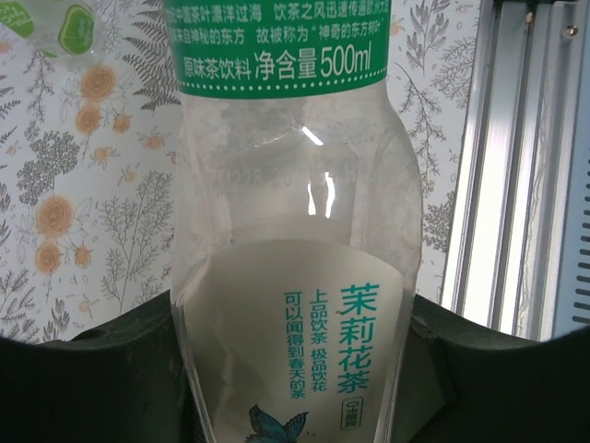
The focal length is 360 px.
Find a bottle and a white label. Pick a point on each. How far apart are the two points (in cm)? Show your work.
Bottle: at (298, 246), depth ≈ 6.4 cm
White label: at (291, 318), depth ≈ 7.1 cm
Difference across the image ≈ 1.5 cm
Depth difference = 7.1 - 6.4 = 0.7 cm
Straight-line distance = √(difference across the image² + depth difference²) = √(1.5² + 0.7²) = 1.7 cm
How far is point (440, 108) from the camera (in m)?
0.328
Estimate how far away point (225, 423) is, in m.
0.088
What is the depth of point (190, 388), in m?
0.092
